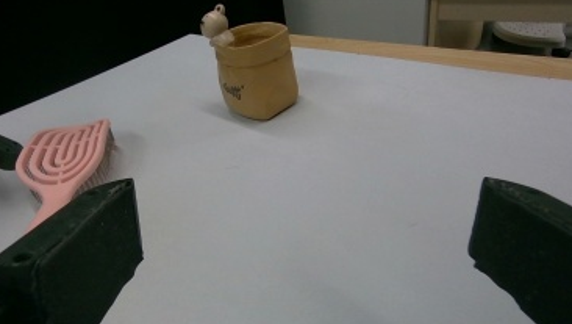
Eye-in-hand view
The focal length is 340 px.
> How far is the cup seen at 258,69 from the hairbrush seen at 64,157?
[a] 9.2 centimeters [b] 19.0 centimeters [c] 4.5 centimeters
b
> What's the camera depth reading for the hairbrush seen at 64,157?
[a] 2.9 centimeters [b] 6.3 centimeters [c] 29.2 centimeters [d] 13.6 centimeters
c
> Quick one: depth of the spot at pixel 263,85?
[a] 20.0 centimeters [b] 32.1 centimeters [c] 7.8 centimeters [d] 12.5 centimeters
b
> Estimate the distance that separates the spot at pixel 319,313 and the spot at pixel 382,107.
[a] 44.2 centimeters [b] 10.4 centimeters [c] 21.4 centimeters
c
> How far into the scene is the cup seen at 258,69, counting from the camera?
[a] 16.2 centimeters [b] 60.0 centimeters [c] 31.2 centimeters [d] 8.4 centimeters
c
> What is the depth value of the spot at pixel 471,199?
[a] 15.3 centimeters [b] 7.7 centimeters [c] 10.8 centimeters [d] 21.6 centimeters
d
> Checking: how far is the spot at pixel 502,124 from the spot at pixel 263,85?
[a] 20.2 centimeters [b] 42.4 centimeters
a
